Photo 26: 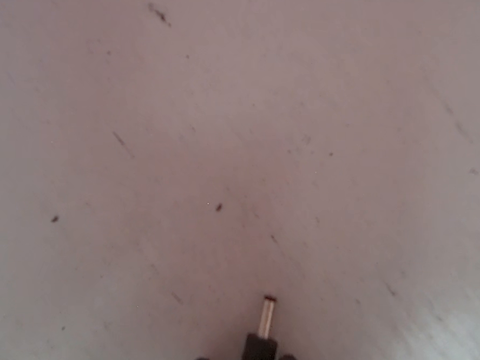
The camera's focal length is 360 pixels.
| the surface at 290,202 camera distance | 9 centimetres |
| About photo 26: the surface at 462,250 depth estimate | 9 centimetres |
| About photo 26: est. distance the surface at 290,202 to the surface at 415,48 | 5 centimetres |
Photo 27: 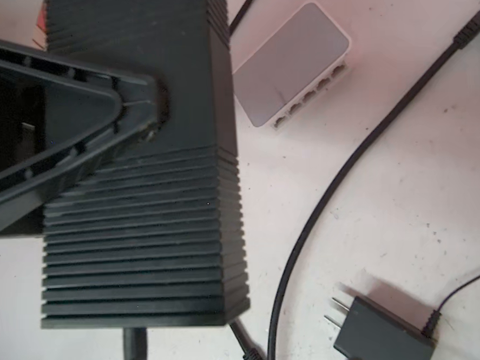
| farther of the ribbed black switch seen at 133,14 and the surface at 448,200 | the surface at 448,200 |
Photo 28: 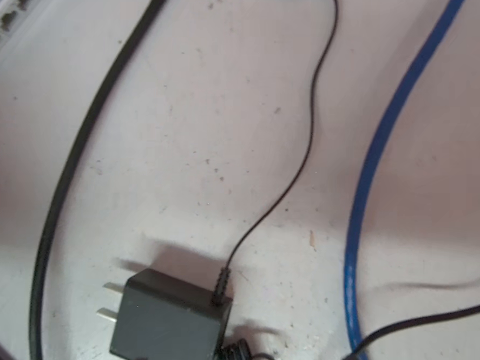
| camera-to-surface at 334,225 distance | 18 centimetres |
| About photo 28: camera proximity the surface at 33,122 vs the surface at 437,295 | the surface at 437,295 |
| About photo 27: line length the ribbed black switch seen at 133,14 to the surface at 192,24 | 2 centimetres |
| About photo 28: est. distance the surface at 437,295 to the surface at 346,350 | 5 centimetres |
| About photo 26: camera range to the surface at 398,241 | 9 centimetres |
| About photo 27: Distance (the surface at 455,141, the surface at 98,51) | 23 centimetres |
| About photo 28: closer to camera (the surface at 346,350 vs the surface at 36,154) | the surface at 346,350 |
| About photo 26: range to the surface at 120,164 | 10 centimetres |
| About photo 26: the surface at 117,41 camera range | 10 centimetres |
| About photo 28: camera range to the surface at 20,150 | 21 centimetres |
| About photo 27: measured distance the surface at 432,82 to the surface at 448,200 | 8 centimetres |
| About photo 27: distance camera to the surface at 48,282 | 13 centimetres |
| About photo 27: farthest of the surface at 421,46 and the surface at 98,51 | the surface at 421,46 |
